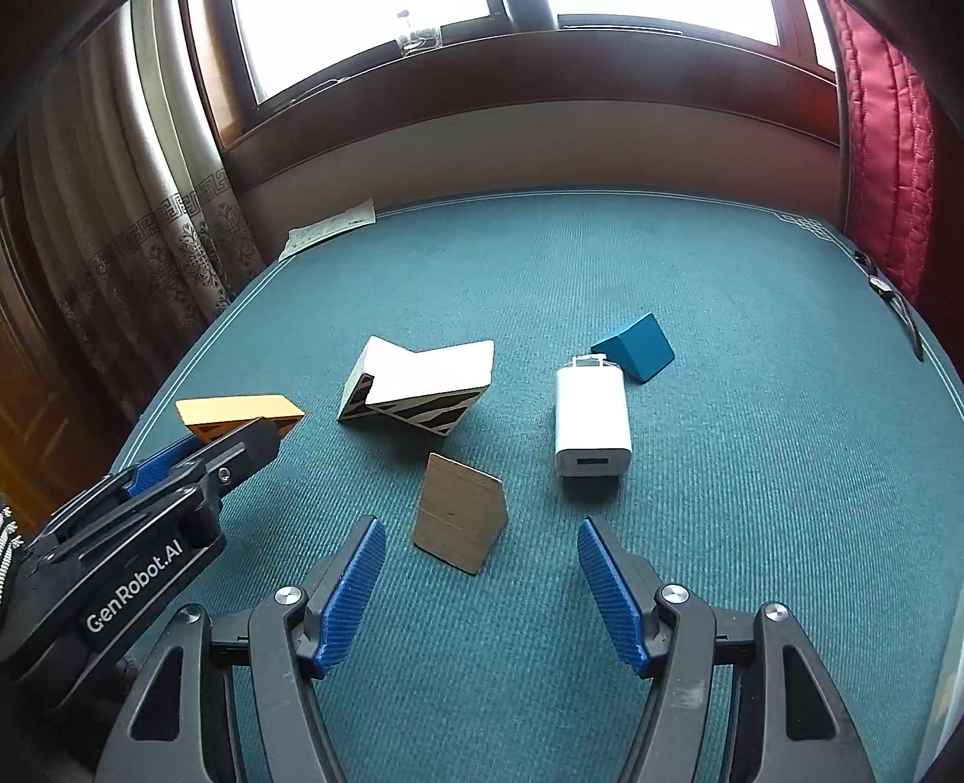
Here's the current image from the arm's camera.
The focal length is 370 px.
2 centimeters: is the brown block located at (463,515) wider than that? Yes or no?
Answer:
yes
